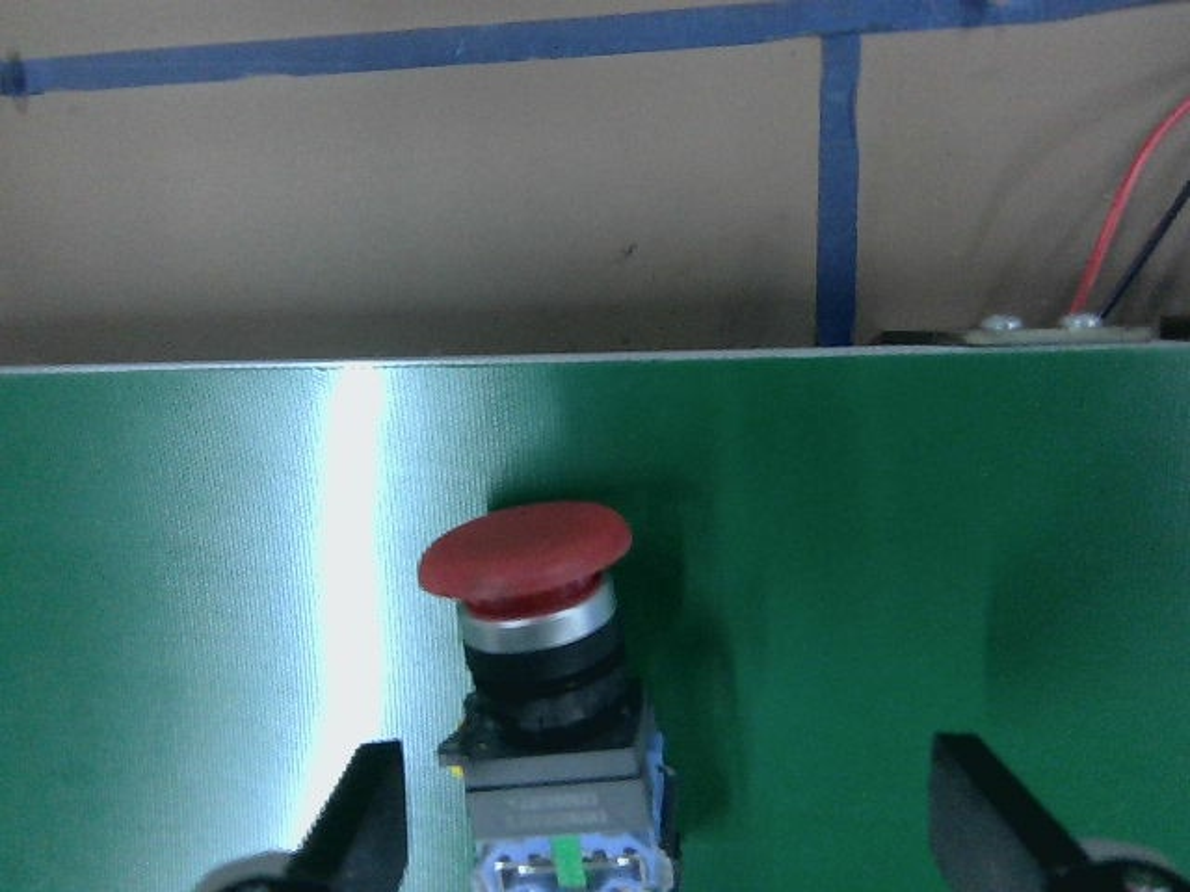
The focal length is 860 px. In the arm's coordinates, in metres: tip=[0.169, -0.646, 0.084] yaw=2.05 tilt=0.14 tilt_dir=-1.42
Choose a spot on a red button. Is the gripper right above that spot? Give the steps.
Red button: pixel (523, 562)
Where the gripper would land: (662, 757)
Gap right in the image ≈ -0.023 m
Gap up in the image ≈ 0.039 m
Image right, in the arm's axes = (cos(yaw), sin(yaw)) = (cos(2.05), sin(2.05)) = (-0.461, 0.887)
Image up, in the arm's axes = (-sin(yaw), cos(yaw)) = (-0.887, -0.461)
Move = gap right × image right + gap up × image up = -0.023 × (-0.461, 0.887) + 0.039 × (-0.887, -0.461) = (-0.024, -0.038) m
Goal = tip + move = (0.169, -0.646) + (-0.024, -0.038) = (0.145, -0.684) m
Distance to move = √((-0.024)² + (-0.038)²) = 0.045 m
Lined up (within 0.02 m)? 0.045 ≥ 0.02, so no
